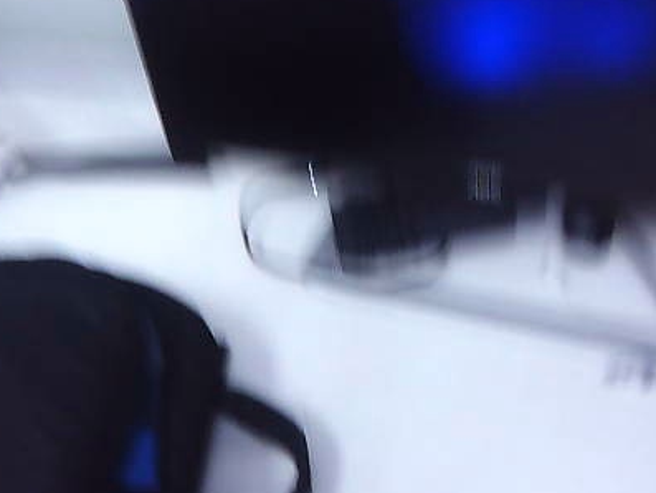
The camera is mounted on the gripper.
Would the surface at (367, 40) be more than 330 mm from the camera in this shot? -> yes
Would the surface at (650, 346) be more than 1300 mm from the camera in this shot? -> no
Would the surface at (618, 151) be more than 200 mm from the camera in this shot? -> yes
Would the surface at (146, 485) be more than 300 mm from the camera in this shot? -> yes
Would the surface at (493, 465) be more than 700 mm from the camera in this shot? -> no
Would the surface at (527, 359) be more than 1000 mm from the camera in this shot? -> no
